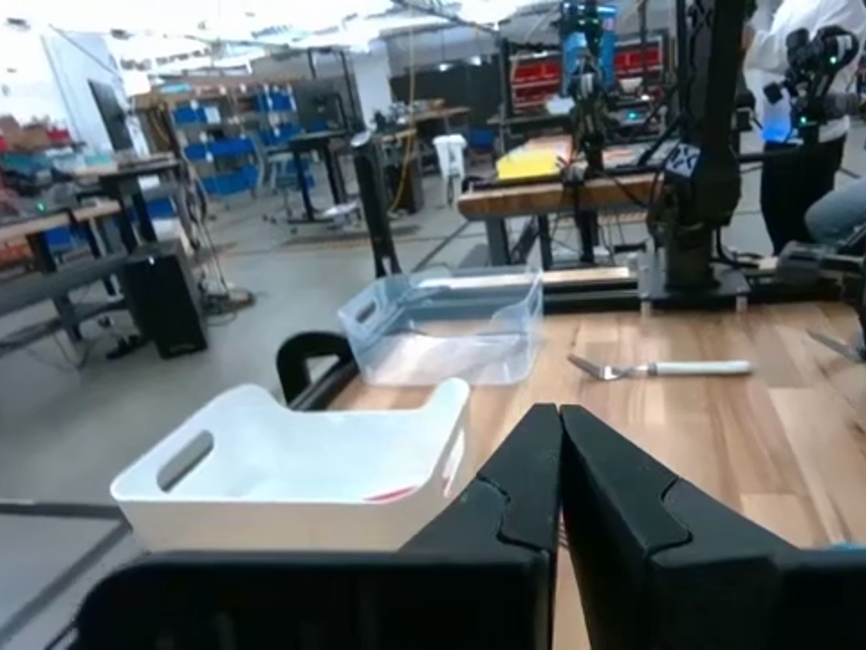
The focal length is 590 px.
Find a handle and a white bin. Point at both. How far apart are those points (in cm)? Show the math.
Handle: pixel (675, 367), depth ≈ 55.2 cm
White bin: pixel (266, 477), depth ≈ 45.7 cm
Offset in the image plane ≈ 35.7 cm
Depth offset = 55.2 - 45.7 = 9.5 cm
Total distance = √(offset in the image plane² + depth offset²) = √(35.7² + 9.5²) = 36.9 cm
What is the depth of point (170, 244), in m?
3.357
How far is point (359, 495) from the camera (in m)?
0.436
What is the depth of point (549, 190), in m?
1.709
